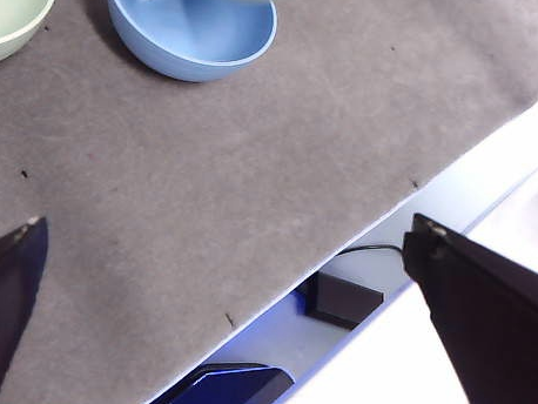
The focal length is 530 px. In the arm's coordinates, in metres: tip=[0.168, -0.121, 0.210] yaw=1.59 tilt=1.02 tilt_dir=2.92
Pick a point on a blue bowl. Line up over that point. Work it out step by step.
Blue bowl: at (195, 34)
Going straight down, the gripper lands at: (90, 383)
Offset right in the image ≈ 0.046 m
Offset up in the image ≈ 0.271 m
Image right, in the arm's axes = (cos(yaw), sin(yaw)) = (cos(1.59), sin(1.59)) = (-0.019, 1.000)
Image up, in the arm's axes = (-sin(yaw), cos(yaw)) = (-1.000, -0.019)
Move = offset right * image right + offset up * image up = 0.046 * (-0.019, 1.000) + 0.271 * (-1.000, -0.019) = (-0.272, 0.041) m
New position = tip + move = (0.168, -0.121) + (-0.272, 0.041) = (-0.104, -0.080) m
Distance to move = sqrt((-0.272)^2 + 0.041^2) = 0.275 m
Lined up before the move (within 0.02 m)? 0.275 >= 0.02, so no
